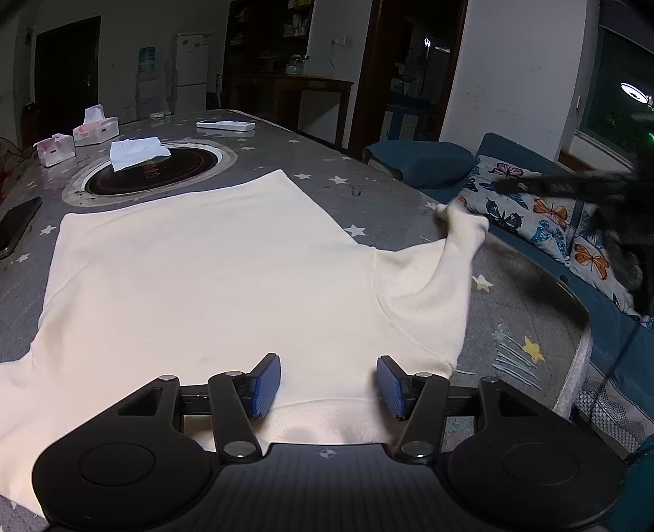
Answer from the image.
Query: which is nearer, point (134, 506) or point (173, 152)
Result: Point (134, 506)
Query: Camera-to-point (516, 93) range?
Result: 123.0 centimetres
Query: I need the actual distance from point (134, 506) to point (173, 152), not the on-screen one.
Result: 59.5 centimetres
